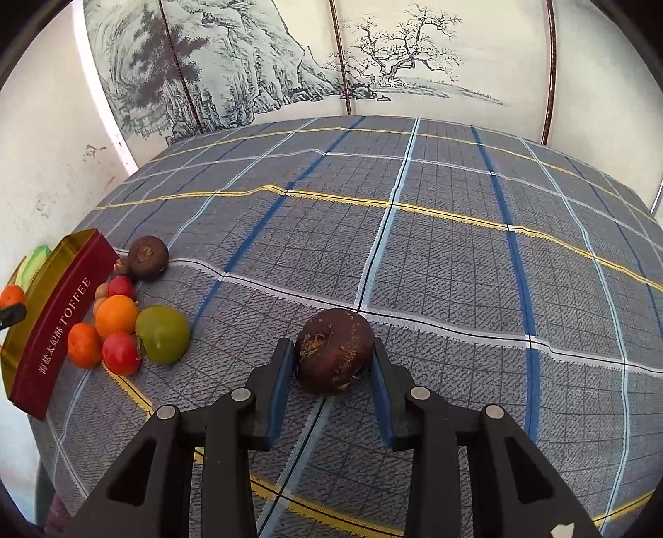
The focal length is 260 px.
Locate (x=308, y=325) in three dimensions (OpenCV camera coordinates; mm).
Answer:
(-9, 20, 115)

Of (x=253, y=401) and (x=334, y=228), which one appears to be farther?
(x=334, y=228)

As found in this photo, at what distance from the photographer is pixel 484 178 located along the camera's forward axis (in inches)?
8.97

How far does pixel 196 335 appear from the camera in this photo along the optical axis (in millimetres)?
147

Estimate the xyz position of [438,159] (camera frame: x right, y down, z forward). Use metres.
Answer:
(0.131, -0.147, 0.263)

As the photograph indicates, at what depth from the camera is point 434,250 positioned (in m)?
0.168

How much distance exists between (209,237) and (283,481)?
204mm

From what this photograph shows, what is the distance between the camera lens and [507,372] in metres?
0.105

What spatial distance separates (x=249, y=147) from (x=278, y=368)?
405 mm

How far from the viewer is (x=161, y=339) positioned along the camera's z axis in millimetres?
121

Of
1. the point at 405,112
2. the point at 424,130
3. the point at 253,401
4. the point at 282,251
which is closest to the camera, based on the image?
the point at 253,401

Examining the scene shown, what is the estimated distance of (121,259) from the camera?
190mm

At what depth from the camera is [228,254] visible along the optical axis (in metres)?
0.194

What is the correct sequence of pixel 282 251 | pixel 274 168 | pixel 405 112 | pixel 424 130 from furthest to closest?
1. pixel 405 112
2. pixel 424 130
3. pixel 274 168
4. pixel 282 251

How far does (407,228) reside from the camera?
0.611 ft

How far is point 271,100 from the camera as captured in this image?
0.549m

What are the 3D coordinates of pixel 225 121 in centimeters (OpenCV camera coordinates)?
(-31.7, -48.7, 62.1)

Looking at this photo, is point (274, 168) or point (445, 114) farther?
point (445, 114)

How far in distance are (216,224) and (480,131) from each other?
0.444m

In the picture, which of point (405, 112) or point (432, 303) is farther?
point (405, 112)

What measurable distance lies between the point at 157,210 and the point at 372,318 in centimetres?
32.6

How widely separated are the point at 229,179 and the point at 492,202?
1.011 feet

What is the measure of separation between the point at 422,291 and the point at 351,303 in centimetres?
4.3
